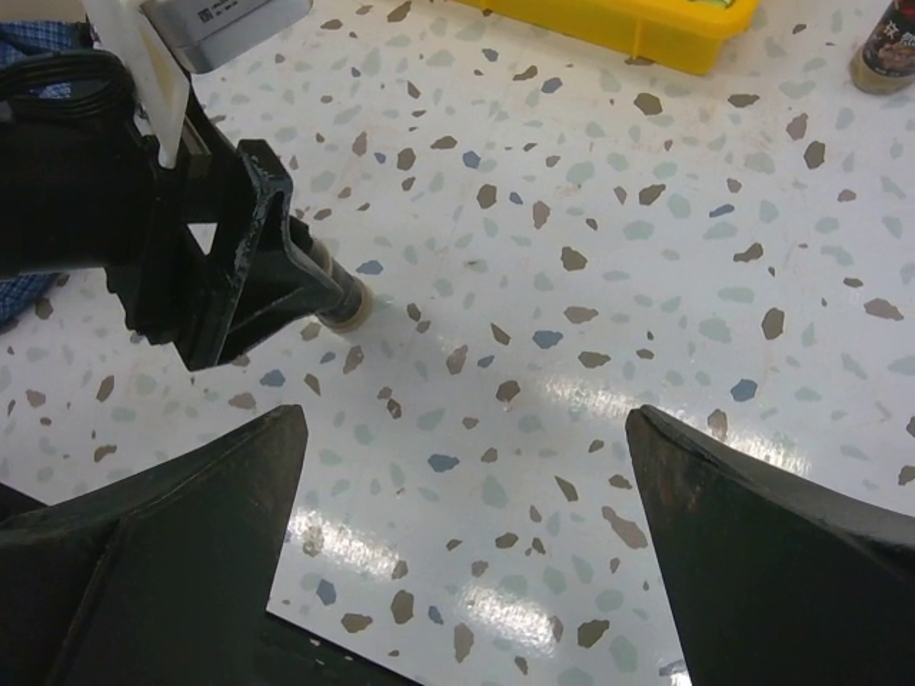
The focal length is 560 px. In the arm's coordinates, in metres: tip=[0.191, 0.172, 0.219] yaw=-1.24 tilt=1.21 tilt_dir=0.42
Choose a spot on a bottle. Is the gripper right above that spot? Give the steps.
Bottle: at (884, 60)
Spot straight below the gripper: (538, 485)
Offset right in the picture: about 0.224 m
Offset up in the picture: about 0.248 m
Picture right, in the arm's axes = (cos(yaw), sin(yaw)) = (cos(-1.24), sin(-1.24)) = (0.325, -0.946)
Picture up, in the arm's axes = (-sin(yaw), cos(yaw)) = (0.946, 0.325)
Move = offset right * picture right + offset up * picture up = 0.224 * (0.325, -0.946) + 0.248 * (0.946, 0.325) = (0.307, -0.131) m
New position = tip + move = (0.191, 0.172) + (0.307, -0.131) = (0.498, 0.041) m
Length of the move = sqrt(0.307^2 + (-0.131)^2) = 0.334 m
Lined up (within 0.02 m)? 0.334 >= 0.02, so no
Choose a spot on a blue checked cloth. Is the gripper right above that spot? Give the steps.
Blue checked cloth: at (20, 292)
Spot straight below the gripper: (538, 485)
Offset right in the picture: about -0.388 m
Offset up in the picture: about 0.146 m
Picture right, in the arm's axes = (cos(yaw), sin(yaw)) = (cos(-1.24), sin(-1.24)) = (0.325, -0.946)
Picture up, in the arm's axes = (-sin(yaw), cos(yaw)) = (0.946, 0.325)
Move = offset right * picture right + offset up * picture up = -0.388 * (0.325, -0.946) + 0.146 * (0.946, 0.325) = (0.012, 0.414) m
New position = tip + move = (0.191, 0.172) + (0.012, 0.414) = (0.203, 0.586) m
Length of the move = sqrt(0.012^2 + 0.414^2) = 0.414 m
Lined up (within 0.02 m)? 0.414 >= 0.02, so no
